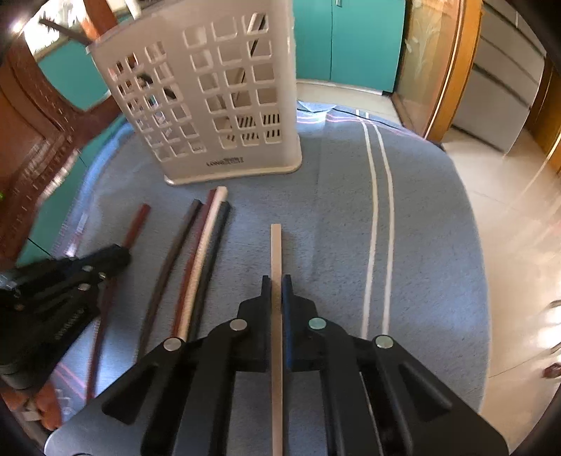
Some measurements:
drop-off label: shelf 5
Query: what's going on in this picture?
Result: a black gripper is positioned at a pale wooden stick on a dark grey surface, with more thin sticks to the left and a whitish basket full of holes behind them.
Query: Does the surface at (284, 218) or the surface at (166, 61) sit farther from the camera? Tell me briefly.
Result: Farther: the surface at (284, 218)
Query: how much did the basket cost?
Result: can't tell from a photo
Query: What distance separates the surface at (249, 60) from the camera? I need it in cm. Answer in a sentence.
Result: Its depth is about 9.8 centimetres.
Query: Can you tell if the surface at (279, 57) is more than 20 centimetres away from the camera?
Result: no
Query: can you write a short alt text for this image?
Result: black gripper reaching for a thin stick near a perforated basket on a grey surface.
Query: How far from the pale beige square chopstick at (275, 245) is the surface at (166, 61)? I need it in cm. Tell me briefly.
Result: About 14.2 centimetres, straight-line.
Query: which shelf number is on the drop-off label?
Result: the label says shelf 5.
